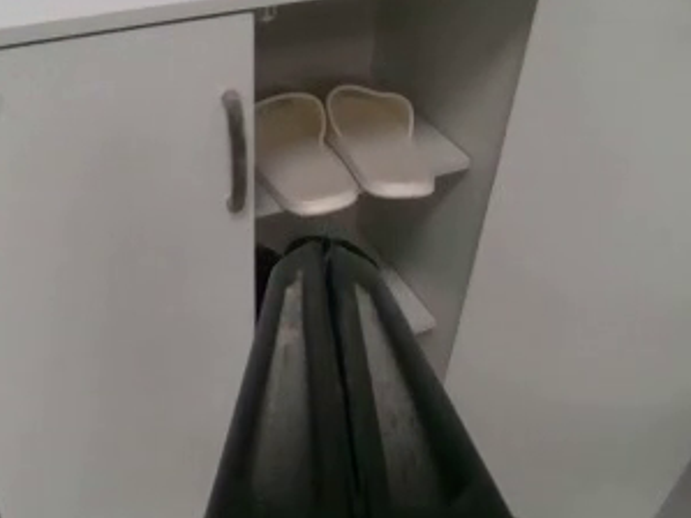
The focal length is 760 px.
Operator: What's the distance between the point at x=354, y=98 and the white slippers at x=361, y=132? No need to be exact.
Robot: 4cm
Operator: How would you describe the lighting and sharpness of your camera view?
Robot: Dim and slightly blurry.
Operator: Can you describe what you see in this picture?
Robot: My dark gripper points toward an open white cabinet, where a pair of pale slippers sits on a shelf beside a closed door with a metal handle.
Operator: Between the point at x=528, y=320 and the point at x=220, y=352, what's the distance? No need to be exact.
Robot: 31cm
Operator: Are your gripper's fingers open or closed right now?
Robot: My gripper is closed, with its two fingers pressed together.
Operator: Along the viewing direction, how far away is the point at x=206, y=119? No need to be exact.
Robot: 50cm
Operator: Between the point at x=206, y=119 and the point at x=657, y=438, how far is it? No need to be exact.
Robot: 54cm
